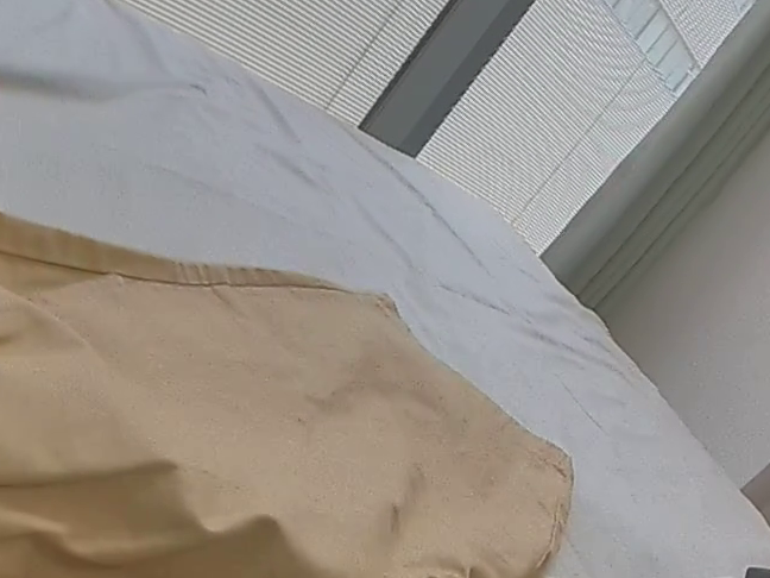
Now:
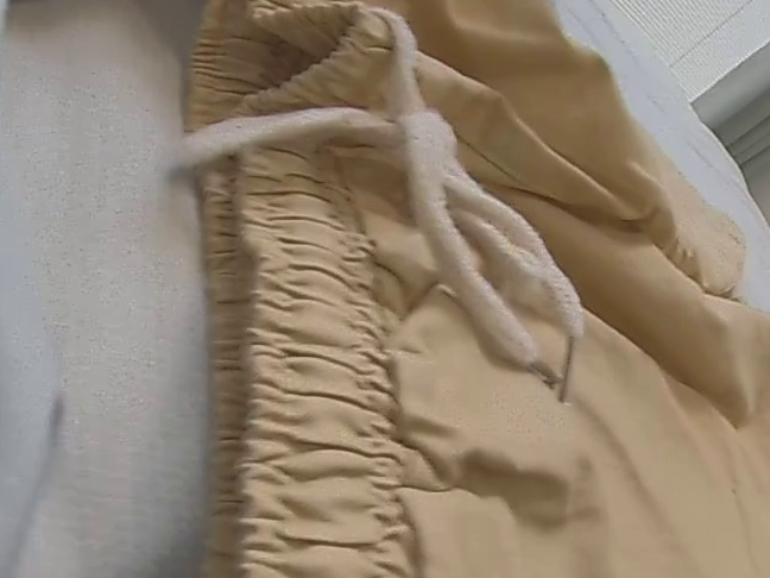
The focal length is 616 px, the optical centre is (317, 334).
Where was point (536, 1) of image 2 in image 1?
[169, 496]
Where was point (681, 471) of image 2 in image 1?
out of view
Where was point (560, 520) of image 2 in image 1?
out of view
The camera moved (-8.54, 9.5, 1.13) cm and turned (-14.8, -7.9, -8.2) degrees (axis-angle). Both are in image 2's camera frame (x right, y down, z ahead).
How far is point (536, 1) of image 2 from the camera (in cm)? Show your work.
In image 1: (169, 496)
Lens distortion: too large to triangulate
Depth by eye ≈ 16.1 cm
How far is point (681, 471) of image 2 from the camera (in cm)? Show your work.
In image 1: out of view, so can't triangulate
Depth by eye ≈ 20.3 cm
